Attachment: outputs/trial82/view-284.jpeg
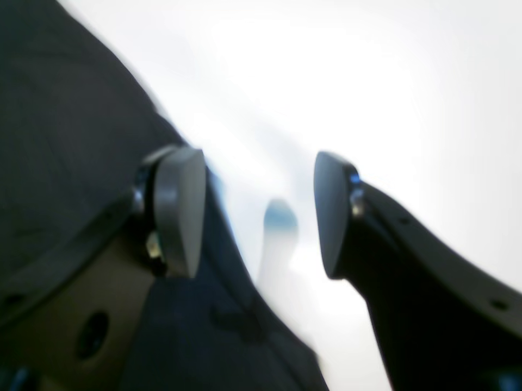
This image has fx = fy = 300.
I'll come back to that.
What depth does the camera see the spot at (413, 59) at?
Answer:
Its depth is about 20.2 cm.
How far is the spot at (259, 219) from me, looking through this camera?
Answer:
Its depth is about 20.8 cm.
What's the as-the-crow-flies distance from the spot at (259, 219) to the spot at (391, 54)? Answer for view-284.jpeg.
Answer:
About 14.4 cm, straight-line.
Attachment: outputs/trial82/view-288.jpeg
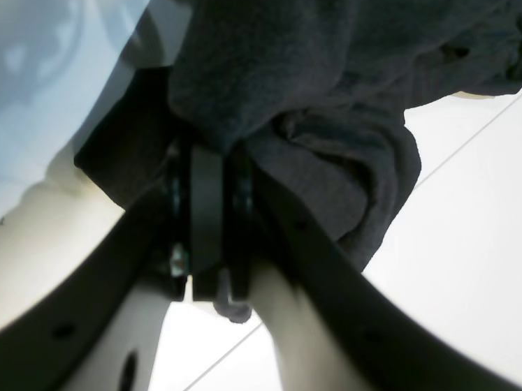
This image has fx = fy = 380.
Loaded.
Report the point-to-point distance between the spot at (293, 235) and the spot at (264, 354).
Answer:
That's roughly 19.3 cm.
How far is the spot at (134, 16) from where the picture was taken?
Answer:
Close to 19.5 cm.
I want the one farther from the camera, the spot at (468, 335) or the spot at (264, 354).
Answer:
The spot at (468, 335), I'd say.
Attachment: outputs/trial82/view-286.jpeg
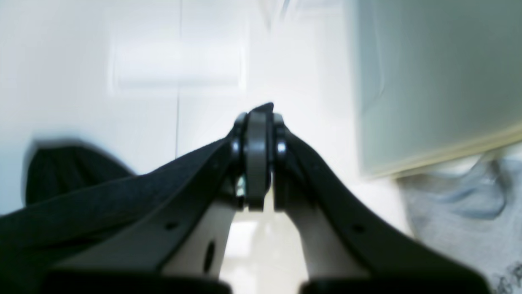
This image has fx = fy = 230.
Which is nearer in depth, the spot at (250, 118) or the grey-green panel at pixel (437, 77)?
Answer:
The spot at (250, 118).
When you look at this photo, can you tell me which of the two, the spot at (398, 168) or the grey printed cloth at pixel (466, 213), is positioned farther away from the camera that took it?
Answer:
The more distant is the grey printed cloth at pixel (466, 213).
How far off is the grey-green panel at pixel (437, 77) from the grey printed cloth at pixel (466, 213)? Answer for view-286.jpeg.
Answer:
Best guess: 28.8 cm.
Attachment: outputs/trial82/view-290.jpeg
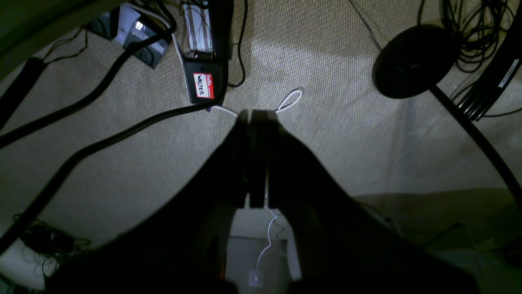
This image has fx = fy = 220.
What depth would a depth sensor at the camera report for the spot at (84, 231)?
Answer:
I'd say 112.0 cm.
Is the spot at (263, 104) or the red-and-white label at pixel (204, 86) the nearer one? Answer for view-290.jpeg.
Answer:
Should be the red-and-white label at pixel (204, 86).
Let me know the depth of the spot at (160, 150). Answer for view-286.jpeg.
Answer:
About 38.7 cm from the camera.
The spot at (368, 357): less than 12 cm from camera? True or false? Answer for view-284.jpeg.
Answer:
False.
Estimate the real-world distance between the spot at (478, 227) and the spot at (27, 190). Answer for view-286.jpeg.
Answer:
Looks like 73.2 cm.
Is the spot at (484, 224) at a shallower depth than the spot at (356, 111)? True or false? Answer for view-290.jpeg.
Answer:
False.
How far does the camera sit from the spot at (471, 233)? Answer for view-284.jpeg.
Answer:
I'd estimate 20.5 cm.
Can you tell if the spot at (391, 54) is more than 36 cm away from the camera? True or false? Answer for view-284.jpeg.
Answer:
False.
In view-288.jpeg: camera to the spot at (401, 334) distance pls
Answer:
Somewhere near 6.0 cm.
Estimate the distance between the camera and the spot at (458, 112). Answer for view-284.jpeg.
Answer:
Roughly 20.1 cm.
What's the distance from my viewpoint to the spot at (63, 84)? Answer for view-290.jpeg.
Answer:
That's 54.9 cm.
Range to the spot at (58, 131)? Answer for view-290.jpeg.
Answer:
It's roughly 66.4 cm from the lens.
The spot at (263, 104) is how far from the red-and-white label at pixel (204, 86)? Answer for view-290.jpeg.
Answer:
The distance is about 16.2 cm.
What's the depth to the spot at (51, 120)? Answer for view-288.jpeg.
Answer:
Maybe 18.2 cm.
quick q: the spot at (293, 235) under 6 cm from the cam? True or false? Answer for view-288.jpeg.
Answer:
False.
